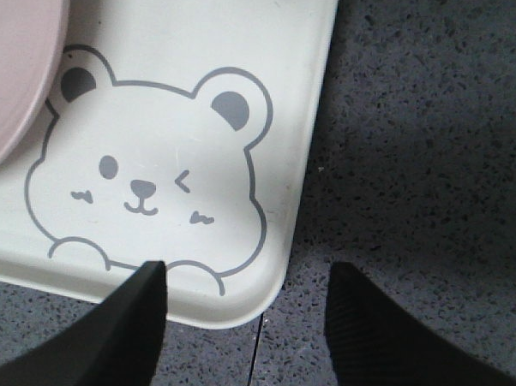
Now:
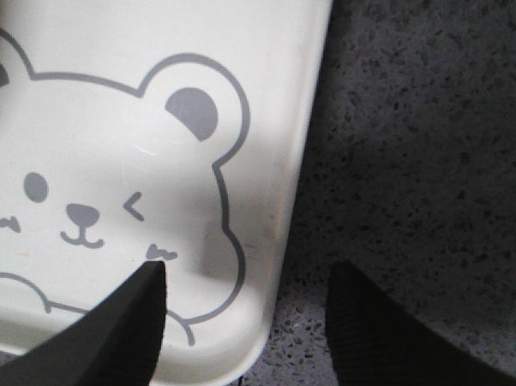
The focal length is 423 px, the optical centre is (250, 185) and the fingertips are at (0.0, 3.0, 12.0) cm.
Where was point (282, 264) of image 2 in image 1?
[295, 228]
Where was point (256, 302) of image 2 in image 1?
[273, 259]
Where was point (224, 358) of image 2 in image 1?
[247, 302]
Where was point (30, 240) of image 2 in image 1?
[99, 209]
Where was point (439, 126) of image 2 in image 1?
[410, 120]
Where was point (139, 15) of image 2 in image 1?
[195, 40]
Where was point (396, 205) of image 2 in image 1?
[380, 180]
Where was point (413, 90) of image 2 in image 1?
[390, 94]
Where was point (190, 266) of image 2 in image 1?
[223, 228]
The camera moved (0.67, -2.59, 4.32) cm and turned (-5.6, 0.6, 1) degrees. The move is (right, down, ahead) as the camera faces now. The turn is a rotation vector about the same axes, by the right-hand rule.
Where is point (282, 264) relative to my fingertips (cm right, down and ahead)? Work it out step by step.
In image 1: (295, 228)
Lens distortion: small
Corrected for the turn = (295, 228) rotated by (5.6, -0.6, -1) degrees = (291, 186)
Parallax in y = 186 − 264 = -78 px
Pixels from centre = 186 − 185 = 1 px
Depth = (focal length × move down − pixels from centre × move ahead) / parallax = (423 × (-2.59) − 1 × 4.32) / (-78) = (-1095.57 − 4.32) / (-78) = -1099.89 / (-78) = 14.1 cm
Right of the camera = (x − centre x) × depth / focal length = (282 − 250) × 14.1 / 423 = 1.1 cm
Down from the camera = (y − centre y) × depth / focal length = (264 − 185) × 14.1 / 423 = 2.6 cm
From the fingertips = (right, down, depth) − fingertips = (1.1, 2.6, 14.1) − (0.0, 3.0, 12.0) = (1.1, -0.4, 2.1) cm
Between the fingers? no
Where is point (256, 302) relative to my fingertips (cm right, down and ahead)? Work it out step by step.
In image 1: (273, 259)
Lens distortion: small
Corrected for the turn = (273, 259) rotated by (5.6, -0.6, -1) degrees = (269, 217)
Parallax in y = 217 − 302 = -85 px
Pixels from centre = 217 − 185 = 32 px
Depth = (focal length × move down − pixels from centre × move ahead) / parallax = (423 × (-2.59) − 32 × 4.32) / (-85) = (-1095.57 − 138.24) / (-85) = -1233.81 / (-85) = 14.5 cm
Right of the camera = (x − centre x) × depth / focal length = (256 − 250) × 14.5 / 423 = 0.2 cm
Down from the camera = (y − centre y) × depth / focal length = (302 − 185) × 14.5 / 423 = 4.0 cm
From the fingertips = (right, down, depth) − fingertips = (0.2, 4.0, 14.5) − (0.0, 3.0, 12.0) = (0.2, 1.0, 2.5) cm
Between the fingers? no
